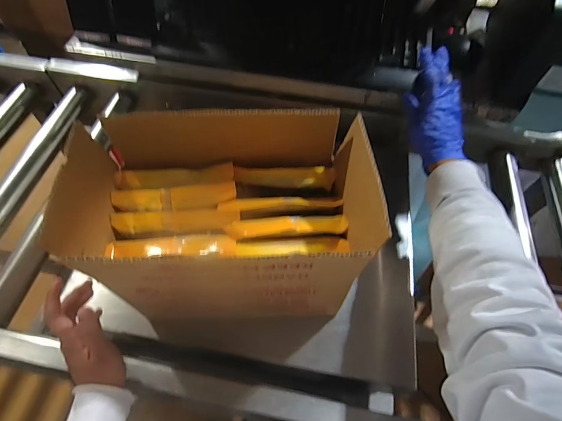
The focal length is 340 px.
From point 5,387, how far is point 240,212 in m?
1.516

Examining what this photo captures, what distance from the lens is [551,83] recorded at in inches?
18.71

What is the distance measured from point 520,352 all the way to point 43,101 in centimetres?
93.8

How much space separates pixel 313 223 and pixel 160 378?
26.8cm

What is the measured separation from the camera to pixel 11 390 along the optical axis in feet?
4.272

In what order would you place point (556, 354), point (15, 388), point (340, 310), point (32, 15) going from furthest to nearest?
1. point (15, 388)
2. point (32, 15)
3. point (340, 310)
4. point (556, 354)

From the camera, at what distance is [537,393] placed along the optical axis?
23.1 centimetres

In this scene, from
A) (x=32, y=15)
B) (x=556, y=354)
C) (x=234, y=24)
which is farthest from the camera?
(x=32, y=15)

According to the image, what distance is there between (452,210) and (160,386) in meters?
0.404

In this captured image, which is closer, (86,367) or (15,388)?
(86,367)

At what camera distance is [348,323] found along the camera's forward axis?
0.475 m

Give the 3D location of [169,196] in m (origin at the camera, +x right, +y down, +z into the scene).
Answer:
(-0.136, -0.017, 0.411)

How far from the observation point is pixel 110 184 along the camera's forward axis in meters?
0.405

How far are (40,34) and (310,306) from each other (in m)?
0.974

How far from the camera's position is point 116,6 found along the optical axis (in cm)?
54.7

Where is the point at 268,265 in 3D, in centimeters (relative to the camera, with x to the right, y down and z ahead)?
(-1.1, 4.8, 29.6)

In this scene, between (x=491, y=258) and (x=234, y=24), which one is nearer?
(x=491, y=258)

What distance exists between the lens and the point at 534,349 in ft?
0.817

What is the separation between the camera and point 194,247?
38.7 cm

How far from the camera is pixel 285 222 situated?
0.389 meters

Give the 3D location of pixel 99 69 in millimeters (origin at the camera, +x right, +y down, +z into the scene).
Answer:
(-386, -300, 720)
